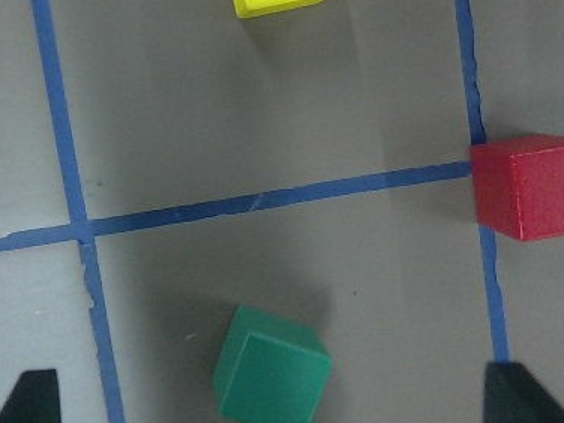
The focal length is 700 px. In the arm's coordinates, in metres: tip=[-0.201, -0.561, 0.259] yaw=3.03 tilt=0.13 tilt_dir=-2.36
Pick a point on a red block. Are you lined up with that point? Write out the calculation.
Red block: pixel (536, 182)
Going straight down, the gripper lands at: (202, 226)
Error right in the picture: about 0.176 m
Error up in the picture: about 0.026 m
Picture right, in the arm's axes = (cos(yaw), sin(yaw)) = (cos(3.03), sin(3.03)) = (-0.994, 0.111)
Picture up, in the arm's axes = (-sin(yaw), cos(yaw)) = (-0.111, -0.994)
Move = error right * picture right + error up * picture up = 0.176 * (-0.994, 0.111) + 0.026 * (-0.111, -0.994) = (-0.178, -0.006) m
New position = tip + move = (-0.201, -0.561) + (-0.178, -0.006) = (-0.379, -0.567) m
Length of the move = sqrt((-0.178)^2 + (-0.006)^2) = 0.178 m
Lined up (within 0.02 m)? 0.178 >= 0.02, so no
